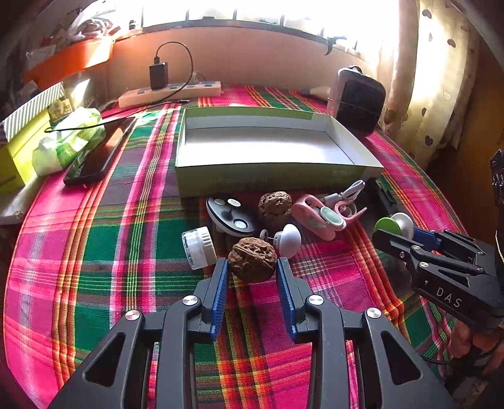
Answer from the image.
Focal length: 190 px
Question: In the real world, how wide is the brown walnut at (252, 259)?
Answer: roughly 1.2 in

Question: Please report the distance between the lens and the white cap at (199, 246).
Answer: roughly 4.6 in

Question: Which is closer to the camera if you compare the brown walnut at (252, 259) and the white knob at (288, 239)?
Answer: the brown walnut

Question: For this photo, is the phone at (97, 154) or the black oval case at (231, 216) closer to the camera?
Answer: the black oval case

